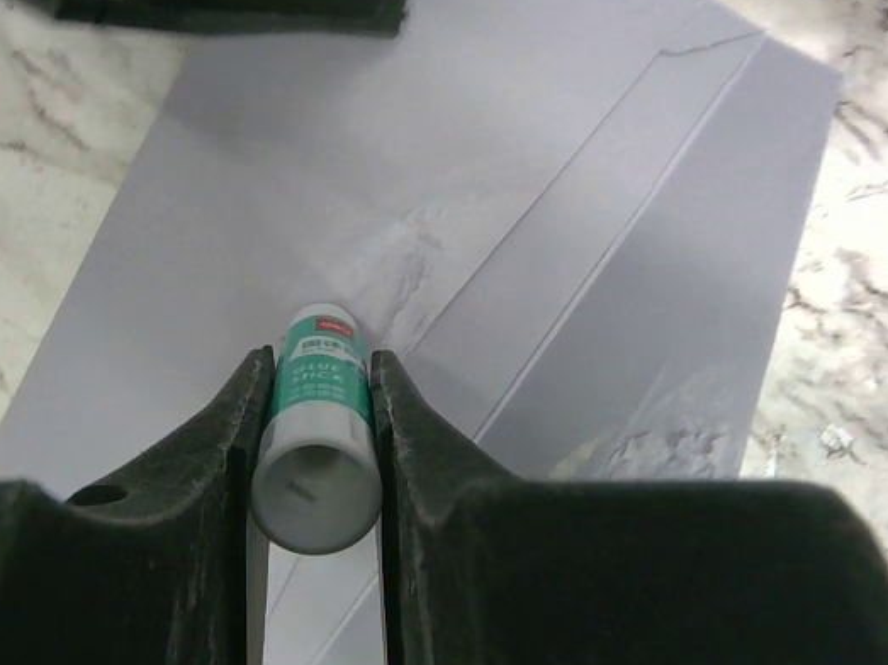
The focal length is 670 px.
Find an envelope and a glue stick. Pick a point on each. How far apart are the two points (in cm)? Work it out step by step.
Envelope: at (489, 173), depth ~ 15.8 cm
Glue stick: at (318, 396), depth ~ 11.2 cm
Offset across the image ~ 5.8 cm
Depth offset = 15.8 - 11.2 = 4.6 cm
Straight-line distance = sqrt(offset across the image**2 + depth offset**2) = sqrt(5.8**2 + 4.6**2) = 7.4 cm
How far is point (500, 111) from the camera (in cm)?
15.4
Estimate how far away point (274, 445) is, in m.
0.10
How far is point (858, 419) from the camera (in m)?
0.16
